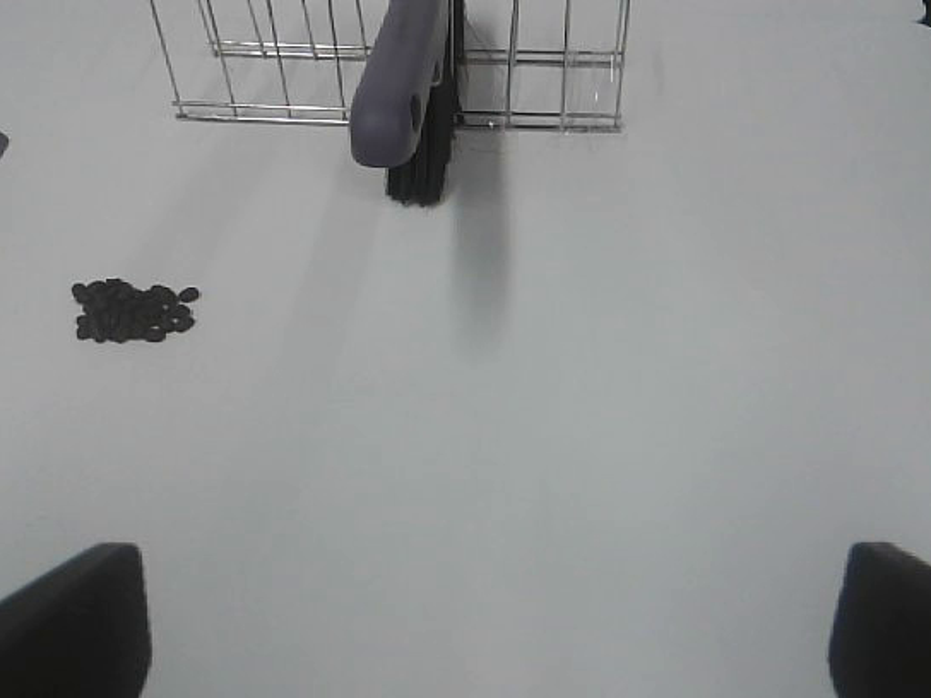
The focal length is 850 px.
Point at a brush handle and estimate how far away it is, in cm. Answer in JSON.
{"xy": [409, 50], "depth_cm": 37.9}
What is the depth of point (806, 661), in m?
0.350
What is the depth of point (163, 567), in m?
0.375
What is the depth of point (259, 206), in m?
0.527
